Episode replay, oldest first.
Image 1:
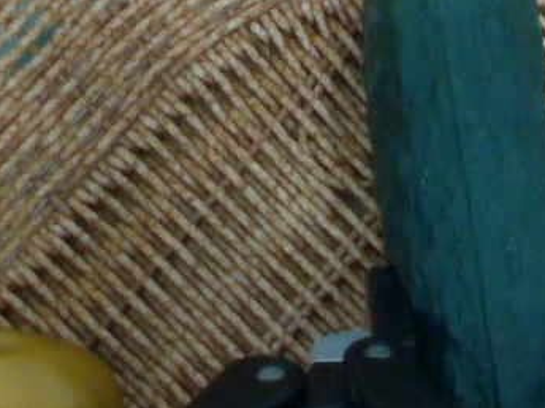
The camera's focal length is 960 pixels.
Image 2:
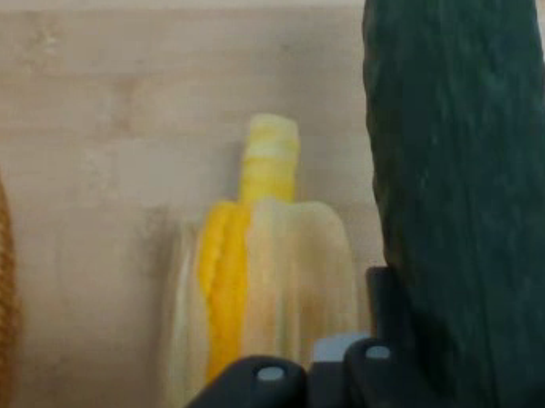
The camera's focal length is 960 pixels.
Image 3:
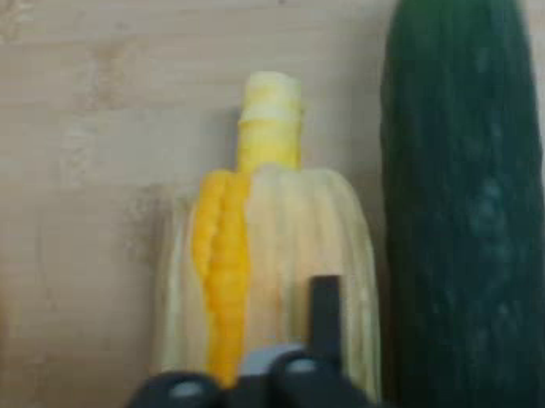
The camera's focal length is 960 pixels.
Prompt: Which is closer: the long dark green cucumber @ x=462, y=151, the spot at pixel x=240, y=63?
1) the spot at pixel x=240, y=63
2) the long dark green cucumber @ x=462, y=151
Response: 2) the long dark green cucumber @ x=462, y=151

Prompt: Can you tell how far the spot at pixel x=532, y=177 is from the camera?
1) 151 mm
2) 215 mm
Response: 2) 215 mm

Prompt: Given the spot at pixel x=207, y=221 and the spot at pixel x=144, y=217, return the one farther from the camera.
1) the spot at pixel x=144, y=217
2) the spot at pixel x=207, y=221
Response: 1) the spot at pixel x=144, y=217

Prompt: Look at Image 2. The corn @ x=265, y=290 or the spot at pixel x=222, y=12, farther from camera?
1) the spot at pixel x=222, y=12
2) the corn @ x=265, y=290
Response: 1) the spot at pixel x=222, y=12

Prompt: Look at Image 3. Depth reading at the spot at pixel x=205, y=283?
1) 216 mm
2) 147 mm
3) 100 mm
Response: 1) 216 mm

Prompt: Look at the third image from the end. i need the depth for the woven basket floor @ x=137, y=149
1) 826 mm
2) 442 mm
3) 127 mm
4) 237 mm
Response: 4) 237 mm

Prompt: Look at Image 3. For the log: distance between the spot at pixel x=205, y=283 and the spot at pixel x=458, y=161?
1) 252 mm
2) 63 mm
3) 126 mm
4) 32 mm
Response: 2) 63 mm

